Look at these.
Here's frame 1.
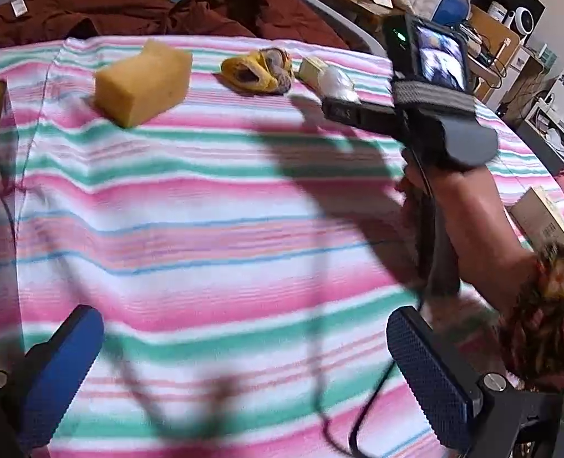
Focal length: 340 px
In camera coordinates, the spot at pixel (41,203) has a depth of 18.0cm.
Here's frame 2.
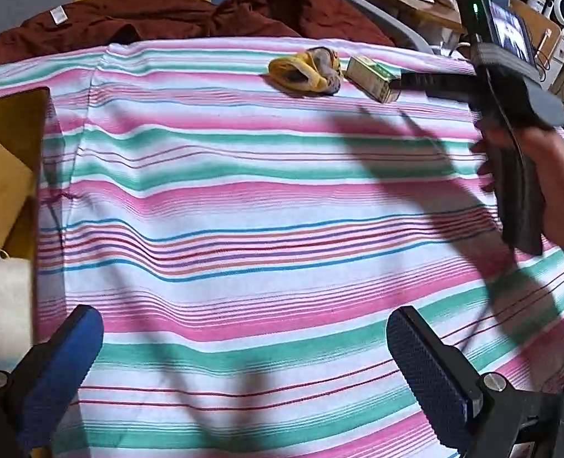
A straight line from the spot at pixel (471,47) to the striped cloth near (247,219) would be 22.1cm long.
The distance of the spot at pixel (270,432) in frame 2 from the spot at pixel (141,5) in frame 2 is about 90.4cm.
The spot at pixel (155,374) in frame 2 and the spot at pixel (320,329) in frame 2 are 9.2cm apart.
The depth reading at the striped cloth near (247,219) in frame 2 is 22.5cm.
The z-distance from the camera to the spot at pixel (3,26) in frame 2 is 54.0cm.
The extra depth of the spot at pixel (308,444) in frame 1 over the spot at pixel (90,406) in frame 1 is 2.5cm.
